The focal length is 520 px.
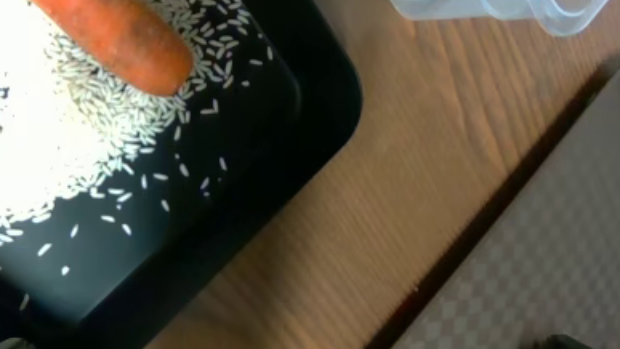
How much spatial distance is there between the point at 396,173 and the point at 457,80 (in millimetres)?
70

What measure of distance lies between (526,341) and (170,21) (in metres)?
0.348

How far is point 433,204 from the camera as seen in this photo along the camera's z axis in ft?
1.088

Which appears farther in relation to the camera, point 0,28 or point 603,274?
point 603,274

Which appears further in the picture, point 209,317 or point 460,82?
point 460,82

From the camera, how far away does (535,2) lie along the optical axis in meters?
0.210

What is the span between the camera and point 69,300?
0.738ft

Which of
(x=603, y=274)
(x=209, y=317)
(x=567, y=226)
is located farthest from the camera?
(x=603, y=274)

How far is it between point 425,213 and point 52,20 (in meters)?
0.234

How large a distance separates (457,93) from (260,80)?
0.136 metres

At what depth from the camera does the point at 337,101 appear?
24.7 centimetres

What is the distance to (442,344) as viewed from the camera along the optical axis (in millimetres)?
353

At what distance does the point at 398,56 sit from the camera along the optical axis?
0.979 feet

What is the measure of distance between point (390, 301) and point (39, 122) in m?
0.224

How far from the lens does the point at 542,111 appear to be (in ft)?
1.217

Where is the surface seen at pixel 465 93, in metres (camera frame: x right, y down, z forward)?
(0.097, -0.050, 0.330)

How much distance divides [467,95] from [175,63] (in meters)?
0.198

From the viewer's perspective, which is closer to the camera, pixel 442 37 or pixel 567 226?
pixel 442 37

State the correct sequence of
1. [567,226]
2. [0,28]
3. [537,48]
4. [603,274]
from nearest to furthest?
[0,28], [537,48], [567,226], [603,274]

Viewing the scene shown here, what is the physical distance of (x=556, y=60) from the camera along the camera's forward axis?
1.213ft

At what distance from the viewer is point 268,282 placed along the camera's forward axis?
280 millimetres

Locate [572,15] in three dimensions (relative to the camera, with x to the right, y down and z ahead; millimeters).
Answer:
(107, -65, 216)

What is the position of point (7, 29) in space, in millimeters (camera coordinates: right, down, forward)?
(-117, -56, 196)
